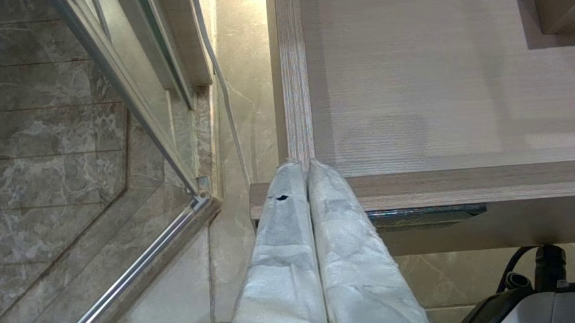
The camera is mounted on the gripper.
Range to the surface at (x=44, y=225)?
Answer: approximately 22 in
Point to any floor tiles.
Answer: (x=151, y=319)
